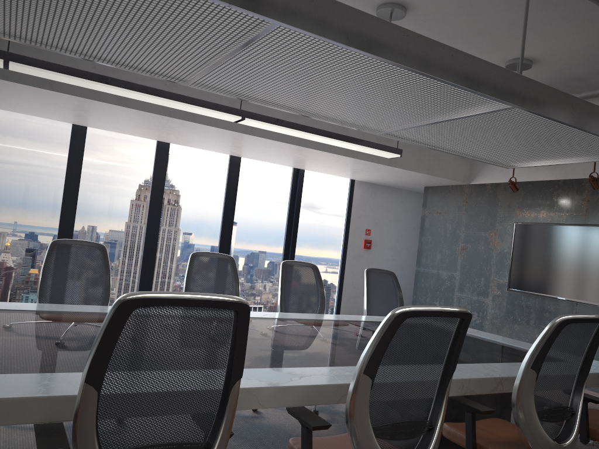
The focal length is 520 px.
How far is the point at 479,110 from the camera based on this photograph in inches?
131

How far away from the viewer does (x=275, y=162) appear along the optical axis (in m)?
8.10

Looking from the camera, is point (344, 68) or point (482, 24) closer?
point (344, 68)

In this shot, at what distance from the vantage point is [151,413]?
1569 mm

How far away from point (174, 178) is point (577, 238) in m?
5.50

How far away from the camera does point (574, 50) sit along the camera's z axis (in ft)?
15.4

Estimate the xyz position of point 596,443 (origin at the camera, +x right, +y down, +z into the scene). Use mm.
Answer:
(1750, 1289, 3051)

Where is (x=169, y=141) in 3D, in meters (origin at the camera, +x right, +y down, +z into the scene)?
(-1.83, -1.17, 7.33)

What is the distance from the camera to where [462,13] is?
4238mm

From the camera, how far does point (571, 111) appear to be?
11.0ft

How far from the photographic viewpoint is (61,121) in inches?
264

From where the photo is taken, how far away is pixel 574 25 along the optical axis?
423 centimetres

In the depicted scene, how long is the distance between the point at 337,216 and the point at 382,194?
1.06 m

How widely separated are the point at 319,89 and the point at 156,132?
3.98 metres

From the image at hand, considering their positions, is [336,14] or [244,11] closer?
[244,11]

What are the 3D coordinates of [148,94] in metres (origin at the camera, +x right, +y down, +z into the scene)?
(-1.32, -1.14, 4.54)

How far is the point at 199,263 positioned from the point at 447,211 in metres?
5.19

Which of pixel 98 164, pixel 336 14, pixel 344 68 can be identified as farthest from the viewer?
pixel 98 164

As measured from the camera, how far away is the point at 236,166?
819cm

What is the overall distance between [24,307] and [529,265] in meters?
5.98

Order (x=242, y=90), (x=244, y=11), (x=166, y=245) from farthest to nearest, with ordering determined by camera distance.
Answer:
(x=166, y=245), (x=242, y=90), (x=244, y=11)

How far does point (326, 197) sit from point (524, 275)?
347 cm
